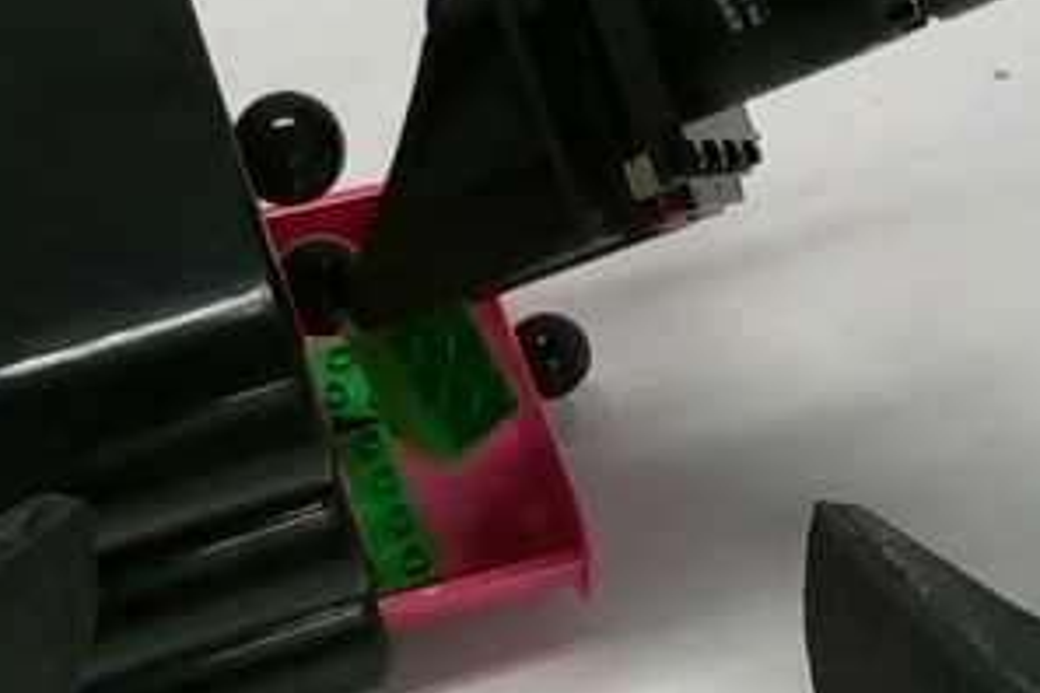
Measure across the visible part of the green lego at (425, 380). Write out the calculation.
Actual size ≈ 3.7 cm
Edge pixels: (379, 404), (492, 347)
Apparent size = √((492 - 379)² + (404 - 347)²) = 127 px
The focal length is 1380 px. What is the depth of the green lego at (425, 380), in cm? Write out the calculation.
Distance = focal length · actual size / apparent size = 1380 · 3.7 / 127 = 40.2 cm
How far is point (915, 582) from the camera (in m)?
0.115
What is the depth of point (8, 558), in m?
0.126
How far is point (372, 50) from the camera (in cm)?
62.0
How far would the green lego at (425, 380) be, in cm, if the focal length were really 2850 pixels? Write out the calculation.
Distance = focal length · actual size / apparent size = 2850 · 3.7 / 127 = 83.0 cm
